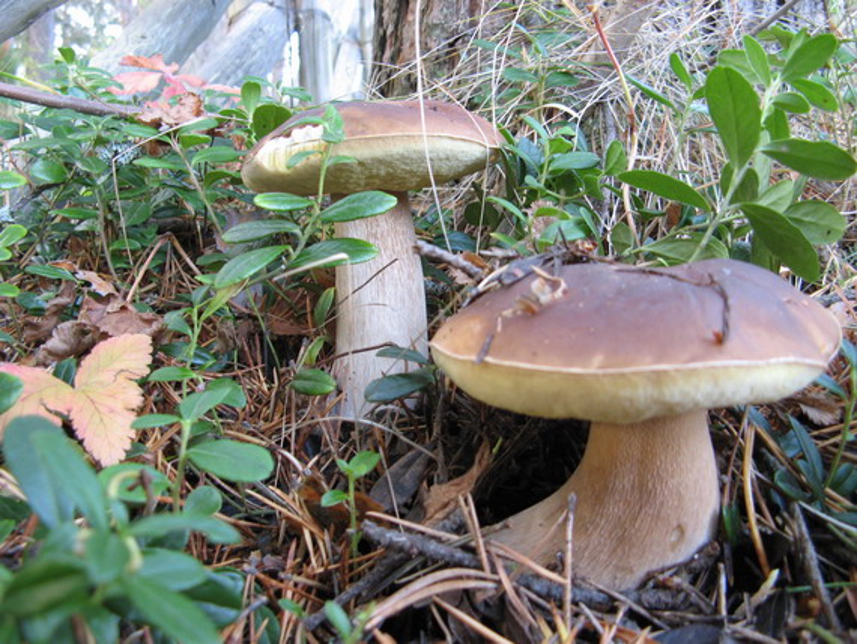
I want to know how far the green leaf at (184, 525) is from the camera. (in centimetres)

12.6 centimetres

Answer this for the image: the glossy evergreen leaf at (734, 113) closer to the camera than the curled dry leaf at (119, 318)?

yes

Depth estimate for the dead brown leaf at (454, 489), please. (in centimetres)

21.3 centimetres

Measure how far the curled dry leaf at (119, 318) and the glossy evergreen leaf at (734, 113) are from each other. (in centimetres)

22.2 centimetres

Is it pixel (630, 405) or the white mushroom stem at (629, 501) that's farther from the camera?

the white mushroom stem at (629, 501)

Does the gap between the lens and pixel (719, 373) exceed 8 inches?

no

